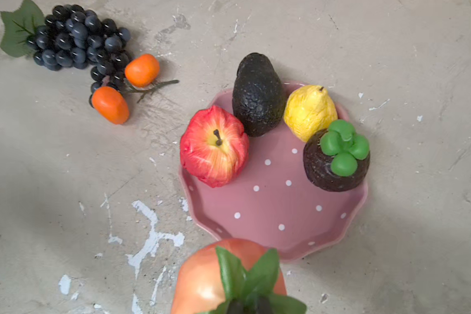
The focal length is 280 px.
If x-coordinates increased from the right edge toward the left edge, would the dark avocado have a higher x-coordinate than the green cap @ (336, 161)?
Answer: yes
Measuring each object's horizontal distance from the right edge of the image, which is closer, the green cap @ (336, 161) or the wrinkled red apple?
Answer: the green cap
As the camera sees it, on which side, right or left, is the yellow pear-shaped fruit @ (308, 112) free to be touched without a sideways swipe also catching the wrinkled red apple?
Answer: right
